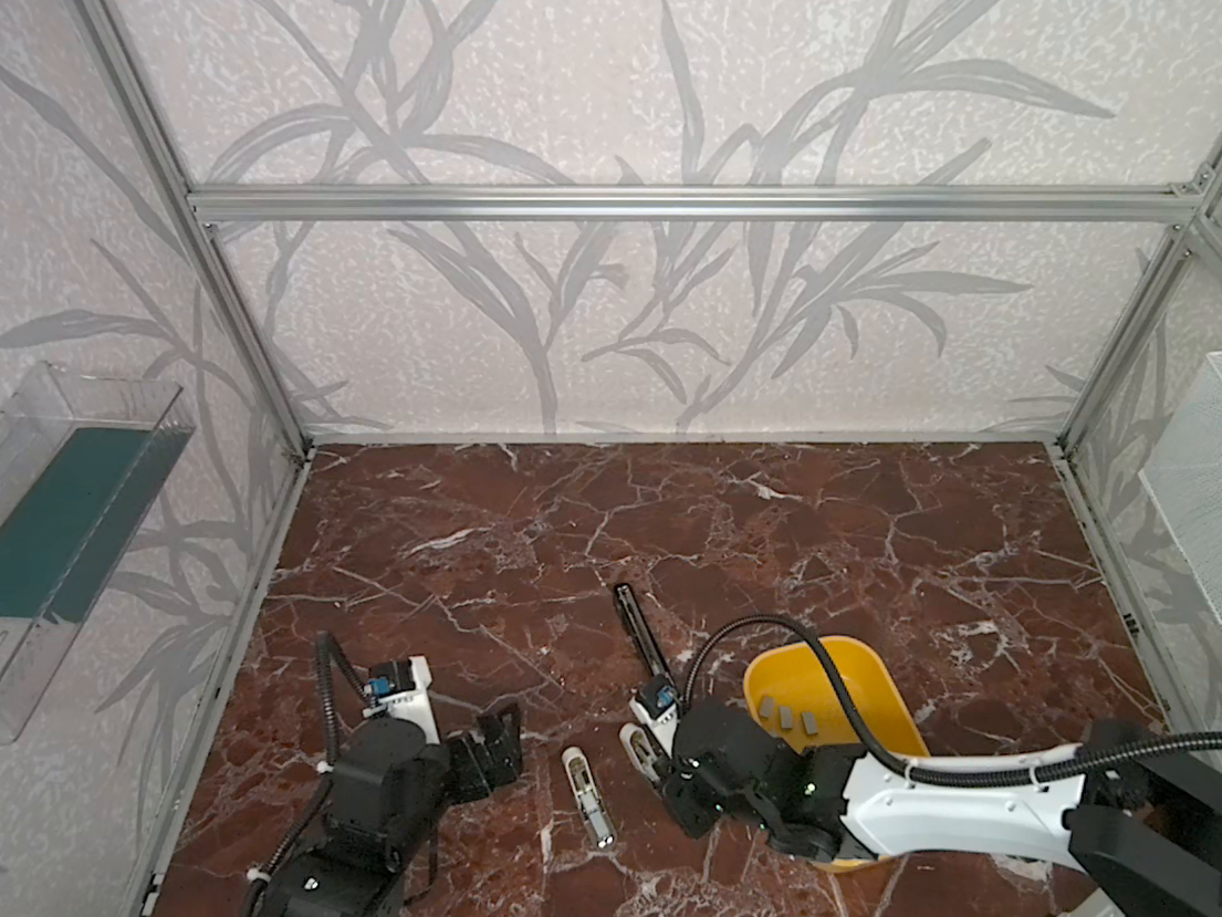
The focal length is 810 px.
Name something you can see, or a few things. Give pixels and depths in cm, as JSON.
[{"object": "black stapler", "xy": [632, 614], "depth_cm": 101.7}, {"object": "aluminium frame crossbar", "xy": [208, 202], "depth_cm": 95.1}]
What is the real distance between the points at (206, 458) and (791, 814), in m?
0.855
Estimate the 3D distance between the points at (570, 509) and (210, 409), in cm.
48.6
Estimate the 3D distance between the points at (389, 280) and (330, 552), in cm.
37.4
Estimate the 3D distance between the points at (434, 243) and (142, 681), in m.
0.617
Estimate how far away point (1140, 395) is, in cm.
113.5
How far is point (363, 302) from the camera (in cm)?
109.0
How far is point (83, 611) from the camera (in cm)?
65.4
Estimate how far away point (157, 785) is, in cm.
93.9
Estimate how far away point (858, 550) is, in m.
1.114
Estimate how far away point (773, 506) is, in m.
1.160
